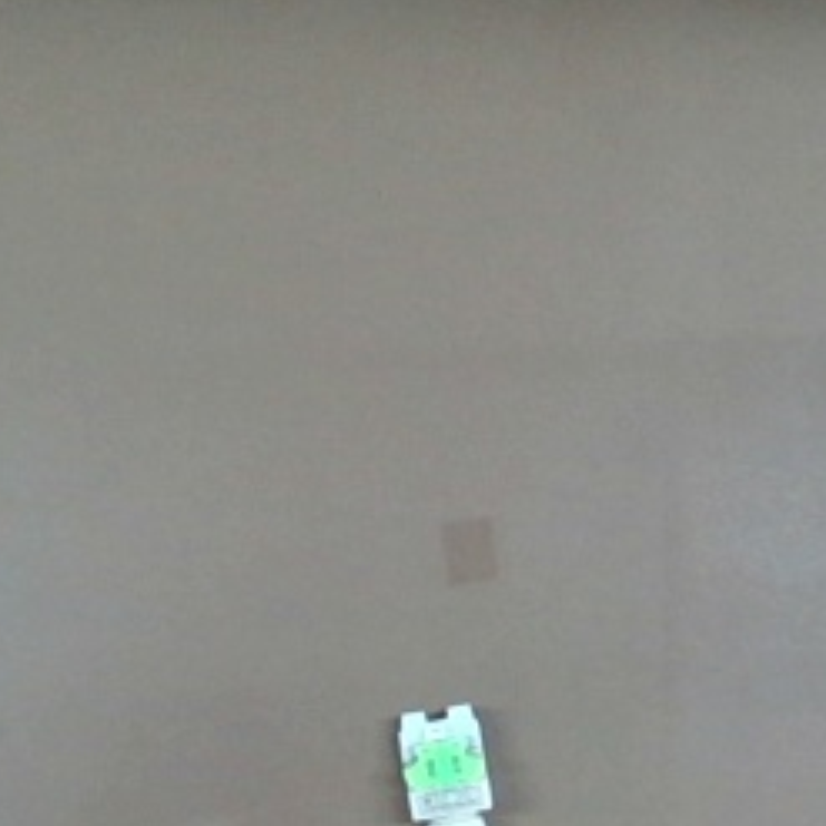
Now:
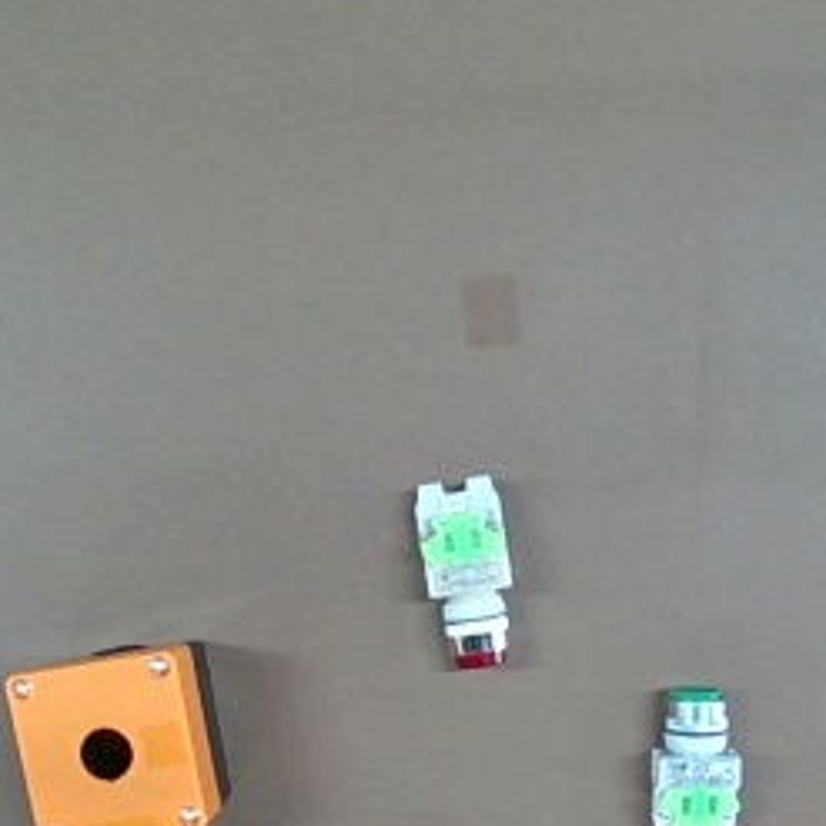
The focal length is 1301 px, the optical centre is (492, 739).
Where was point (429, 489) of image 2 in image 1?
[412, 718]
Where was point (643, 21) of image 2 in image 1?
[605, 295]
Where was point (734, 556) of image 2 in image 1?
[704, 776]
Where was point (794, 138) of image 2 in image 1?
[746, 395]
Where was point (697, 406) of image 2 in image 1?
[664, 636]
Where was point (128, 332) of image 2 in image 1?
[130, 574]
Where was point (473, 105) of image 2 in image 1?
[451, 369]
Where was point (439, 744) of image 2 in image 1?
out of view
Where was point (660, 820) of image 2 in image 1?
out of view
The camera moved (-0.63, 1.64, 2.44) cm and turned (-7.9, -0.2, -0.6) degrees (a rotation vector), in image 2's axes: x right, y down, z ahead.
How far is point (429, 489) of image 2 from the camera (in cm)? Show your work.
Match in image 1: (412, 718)
Lens distortion: small
Corrected for the turn = (412, 718) rotated by (7.9, 0.2, 0.6) degrees = (417, 536)
Parallax in y = 536 - 489 = 47 px
Pixels from centre = 536 - 739 = -203 px
Depth = (focal length * move down - pixels from centre * move ahead) / parallax = (1301 * 1.64 - (-203) * 2.44) / 47 = (2133.64 - (-495.32)) / 47 = 2628.96 / 47 = 55.9 cm
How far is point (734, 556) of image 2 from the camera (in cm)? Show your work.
Match in image 1: (704, 776)
Lens distortion: small
Corrected for the turn = (704, 776) rotated by (7.9, 0.2, 0.6) degrees = (710, 598)
Parallax in y = 598 - 556 = 42 px
Pixels from centre = 598 - 739 = -141 px
Depth = (focal length * move down - pixels from centre * move ahead) / parallax = (1301 * 1.64 - (-141) * 2.44) / 42 = (2133.64 - (-344.04)) / 42 = 2477.68 / 42 = 59.0 cm
